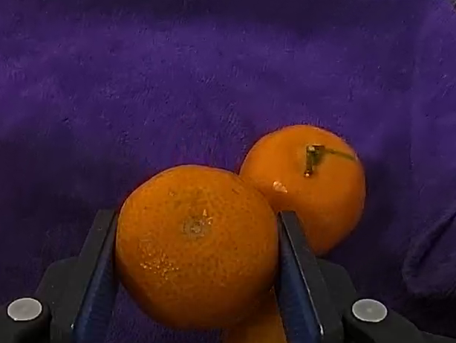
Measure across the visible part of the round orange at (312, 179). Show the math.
Physical span ≈ 4.0 cm
Opposite edges: (269, 134), (356, 224)
Span in the image = √((356 − 269)² + (224 − 134)²) = 125 px
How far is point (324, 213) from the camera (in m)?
0.130
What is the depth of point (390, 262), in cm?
14.5
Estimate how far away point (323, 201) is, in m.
0.130
